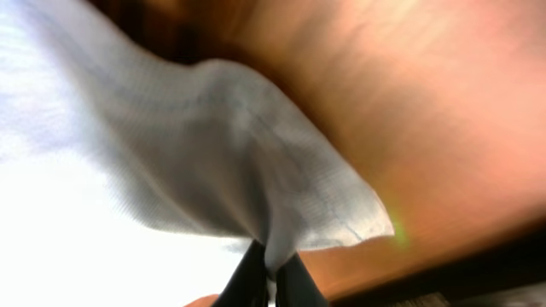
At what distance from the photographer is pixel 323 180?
0.100 meters

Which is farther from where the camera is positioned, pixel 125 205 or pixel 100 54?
pixel 125 205

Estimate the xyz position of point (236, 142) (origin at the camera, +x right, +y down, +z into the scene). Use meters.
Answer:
(-0.010, -0.003, 0.085)

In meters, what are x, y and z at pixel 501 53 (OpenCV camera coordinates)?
(0.055, -0.024, 0.066)

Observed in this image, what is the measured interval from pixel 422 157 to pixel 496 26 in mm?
47

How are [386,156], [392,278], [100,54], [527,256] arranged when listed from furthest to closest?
1. [392,278]
2. [527,256]
3. [386,156]
4. [100,54]

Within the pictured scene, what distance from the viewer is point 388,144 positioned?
0.091 metres

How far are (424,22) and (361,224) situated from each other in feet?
0.306

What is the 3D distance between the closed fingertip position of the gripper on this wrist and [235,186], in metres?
0.026

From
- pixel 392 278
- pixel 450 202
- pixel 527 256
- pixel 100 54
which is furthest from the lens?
pixel 392 278

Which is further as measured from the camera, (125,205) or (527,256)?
(527,256)

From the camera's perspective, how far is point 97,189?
101 mm

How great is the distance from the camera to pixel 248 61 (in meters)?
0.065

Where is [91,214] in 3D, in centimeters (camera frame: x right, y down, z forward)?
(-7.4, 2.6, 11.4)

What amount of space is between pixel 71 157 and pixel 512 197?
7.10 inches

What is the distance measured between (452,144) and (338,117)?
0.045 m

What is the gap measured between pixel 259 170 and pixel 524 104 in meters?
0.081

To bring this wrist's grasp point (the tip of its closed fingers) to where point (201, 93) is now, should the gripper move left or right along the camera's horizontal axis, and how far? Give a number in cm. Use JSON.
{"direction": "left", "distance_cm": 1.7}

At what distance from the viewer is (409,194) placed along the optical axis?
11.8 cm

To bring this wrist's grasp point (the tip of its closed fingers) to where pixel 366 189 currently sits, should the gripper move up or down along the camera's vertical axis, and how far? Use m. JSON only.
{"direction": "up", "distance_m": 0.020}

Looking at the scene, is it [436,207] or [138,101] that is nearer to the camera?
[138,101]

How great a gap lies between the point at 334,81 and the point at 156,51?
44mm

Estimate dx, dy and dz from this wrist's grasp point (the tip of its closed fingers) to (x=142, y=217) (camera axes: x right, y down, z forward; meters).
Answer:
(-0.054, -0.007, 0.021)

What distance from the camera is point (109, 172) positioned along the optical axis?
94 millimetres

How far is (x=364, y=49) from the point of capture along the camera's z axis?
0.207ft

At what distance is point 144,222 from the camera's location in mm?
119

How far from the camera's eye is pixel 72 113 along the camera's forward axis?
7.5 cm
